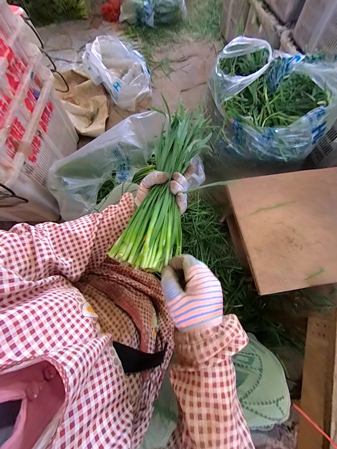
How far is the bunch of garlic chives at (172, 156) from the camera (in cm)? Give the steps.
Edges: (197, 111), (141, 269)
Actual span ≈ 31.9 cm
Span in the image = √((197 − 141)² + (269 − 111)²) = 168 px
Focal length ≈ 170 px
Distance = focal length × actual span / span in the image = 170 × 31.9 / 168 = 32.3 cm
